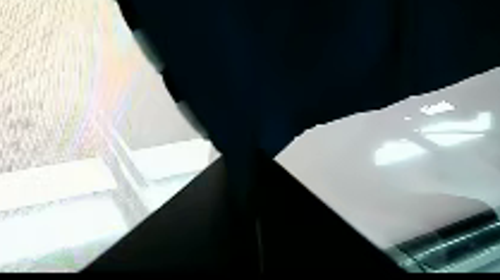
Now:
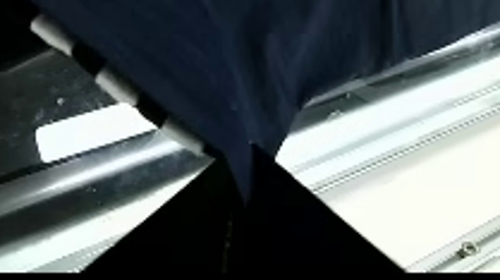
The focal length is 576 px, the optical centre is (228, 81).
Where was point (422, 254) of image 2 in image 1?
out of view
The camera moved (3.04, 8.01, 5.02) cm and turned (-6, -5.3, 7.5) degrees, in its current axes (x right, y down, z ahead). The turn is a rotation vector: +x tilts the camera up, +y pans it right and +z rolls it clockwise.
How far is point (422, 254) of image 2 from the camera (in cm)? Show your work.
Match in image 1: out of view, so can't triangulate
Estimated depth ≈ 33.3 cm
